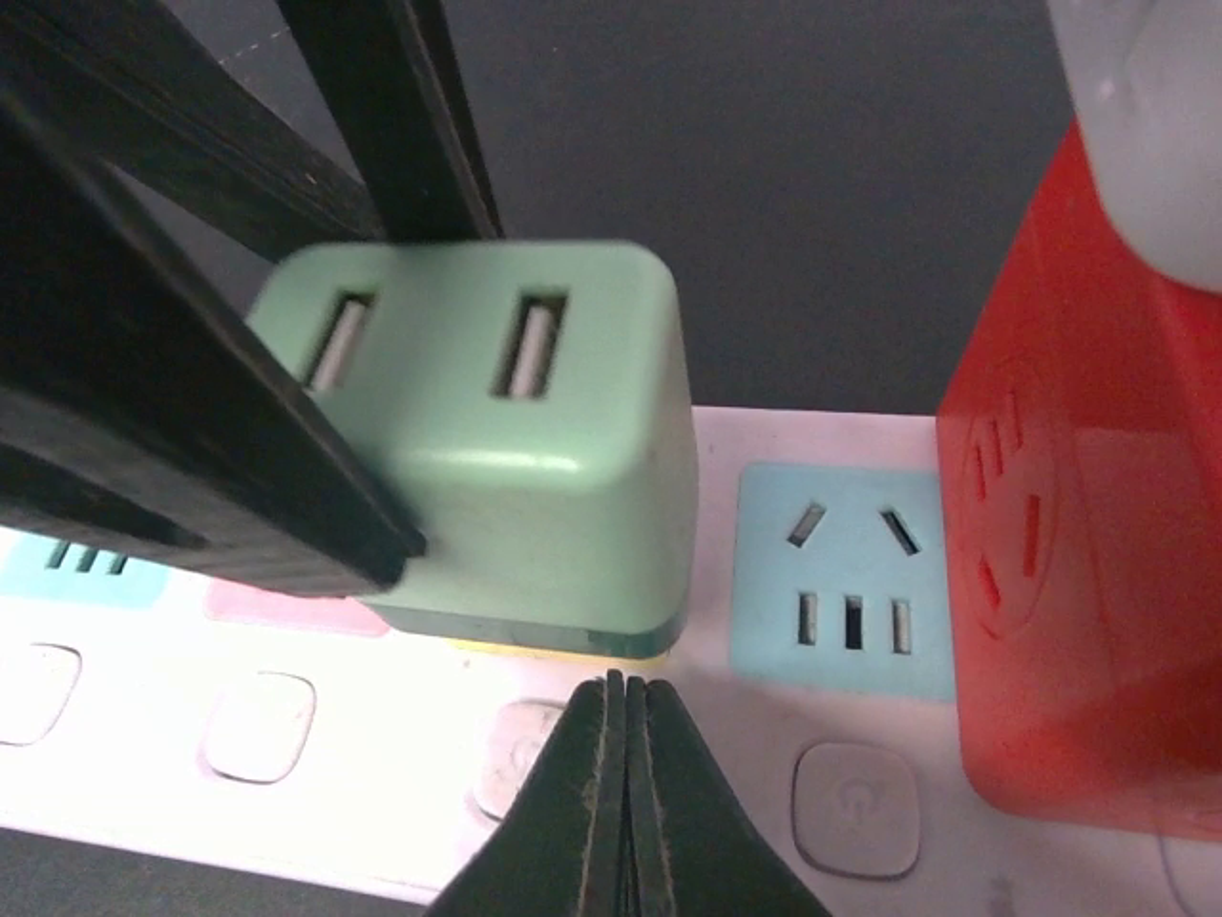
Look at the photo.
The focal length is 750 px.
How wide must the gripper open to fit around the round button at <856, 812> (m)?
Close to 0.015 metres.
